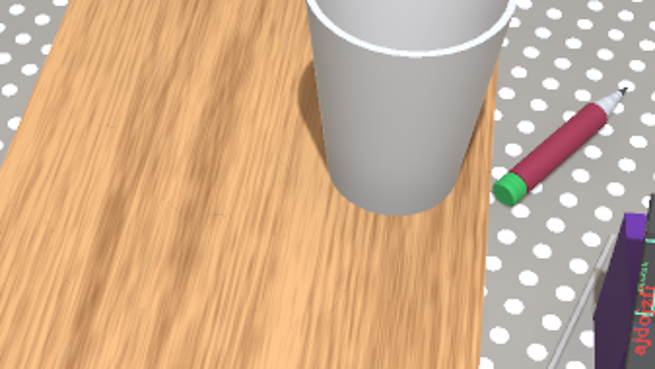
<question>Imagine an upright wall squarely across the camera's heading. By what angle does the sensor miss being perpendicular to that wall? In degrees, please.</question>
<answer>Approx. 40°</answer>
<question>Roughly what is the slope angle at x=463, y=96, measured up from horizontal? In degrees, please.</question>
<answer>Approx. 83°</answer>
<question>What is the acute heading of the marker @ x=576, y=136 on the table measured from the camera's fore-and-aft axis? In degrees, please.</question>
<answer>Approx. 42°</answer>
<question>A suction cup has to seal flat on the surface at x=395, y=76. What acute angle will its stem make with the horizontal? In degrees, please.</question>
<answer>Approx. 7°</answer>
